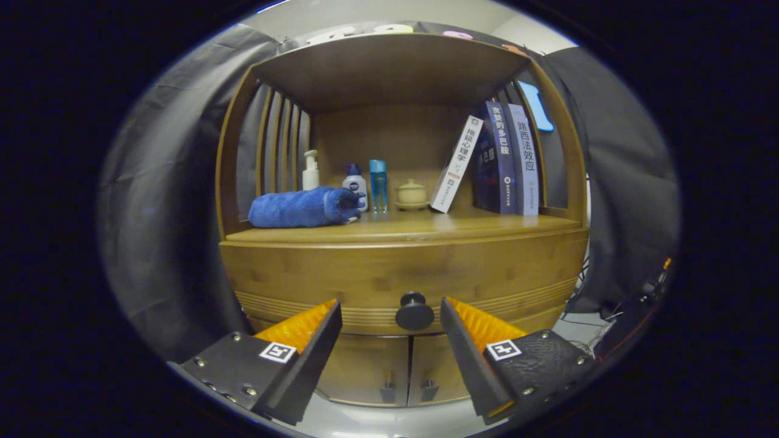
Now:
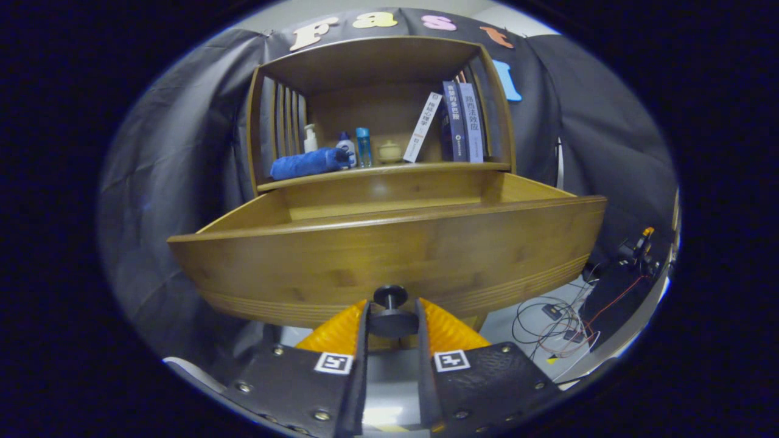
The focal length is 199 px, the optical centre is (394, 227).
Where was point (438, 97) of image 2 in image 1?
[479, 123]
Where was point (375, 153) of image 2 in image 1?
[393, 196]
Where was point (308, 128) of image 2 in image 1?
[308, 154]
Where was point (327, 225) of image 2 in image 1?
moved
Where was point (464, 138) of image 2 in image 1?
[515, 181]
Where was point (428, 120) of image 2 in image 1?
[466, 153]
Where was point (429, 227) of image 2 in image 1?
moved
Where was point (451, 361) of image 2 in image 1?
on the gripper
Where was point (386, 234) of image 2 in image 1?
moved
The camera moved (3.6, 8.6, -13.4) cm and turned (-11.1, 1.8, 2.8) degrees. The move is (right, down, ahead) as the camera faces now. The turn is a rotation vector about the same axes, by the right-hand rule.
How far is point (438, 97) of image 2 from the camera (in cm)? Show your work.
In image 1: (479, 123)
Lens distortion: too large to triangulate
Depth ≈ 43.3 cm
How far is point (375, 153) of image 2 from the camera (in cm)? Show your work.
In image 1: (393, 196)
Lens distortion: too large to triangulate
Depth ≈ 65.5 cm
